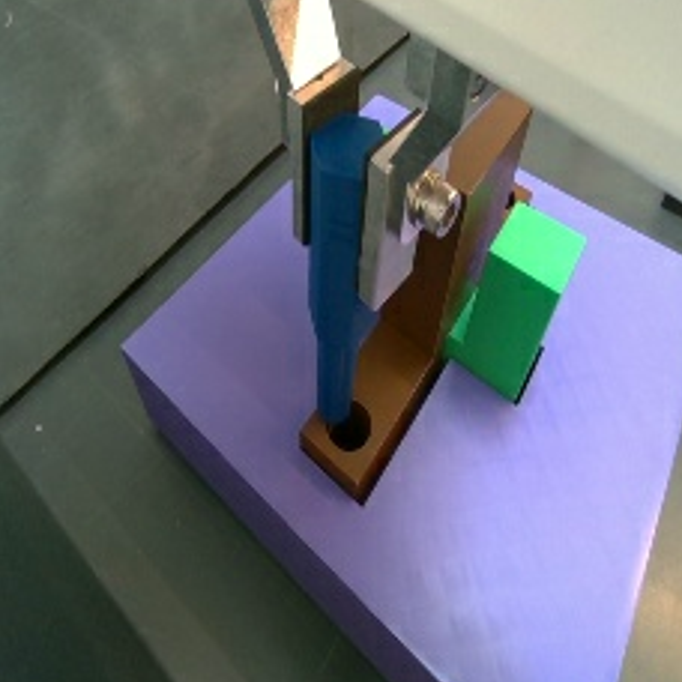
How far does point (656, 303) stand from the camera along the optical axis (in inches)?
9.97

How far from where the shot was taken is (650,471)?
8.09 inches

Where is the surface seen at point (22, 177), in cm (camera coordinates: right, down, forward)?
(-19.6, -7.5, 27.7)

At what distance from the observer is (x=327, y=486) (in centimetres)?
19.7

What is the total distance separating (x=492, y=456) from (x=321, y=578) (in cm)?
8.3

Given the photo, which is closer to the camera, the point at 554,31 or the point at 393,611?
the point at 554,31

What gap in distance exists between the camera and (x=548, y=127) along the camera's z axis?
43.1 cm

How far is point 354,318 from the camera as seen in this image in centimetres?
15.7

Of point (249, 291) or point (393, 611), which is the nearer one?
point (393, 611)

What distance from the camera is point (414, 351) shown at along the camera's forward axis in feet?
0.72

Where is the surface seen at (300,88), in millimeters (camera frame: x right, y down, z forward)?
(-11, -51, 126)

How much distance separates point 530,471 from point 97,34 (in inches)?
13.09

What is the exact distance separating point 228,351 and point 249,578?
0.09 metres

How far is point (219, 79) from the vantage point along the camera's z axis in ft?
1.19

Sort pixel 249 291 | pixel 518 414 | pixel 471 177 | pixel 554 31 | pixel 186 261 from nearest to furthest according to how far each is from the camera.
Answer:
pixel 554 31, pixel 471 177, pixel 518 414, pixel 249 291, pixel 186 261

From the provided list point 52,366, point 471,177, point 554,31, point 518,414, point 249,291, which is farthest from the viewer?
point 52,366

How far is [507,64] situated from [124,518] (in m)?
0.24

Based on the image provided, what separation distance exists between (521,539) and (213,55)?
0.33 metres

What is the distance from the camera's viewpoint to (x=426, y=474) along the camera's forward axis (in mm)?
202

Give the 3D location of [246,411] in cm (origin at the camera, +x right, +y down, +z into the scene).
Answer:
(-4.3, 2.4, 21.3)

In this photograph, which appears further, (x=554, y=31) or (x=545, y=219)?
(x=545, y=219)

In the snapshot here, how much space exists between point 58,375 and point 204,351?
0.12 m

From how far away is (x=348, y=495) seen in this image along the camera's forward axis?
196 millimetres
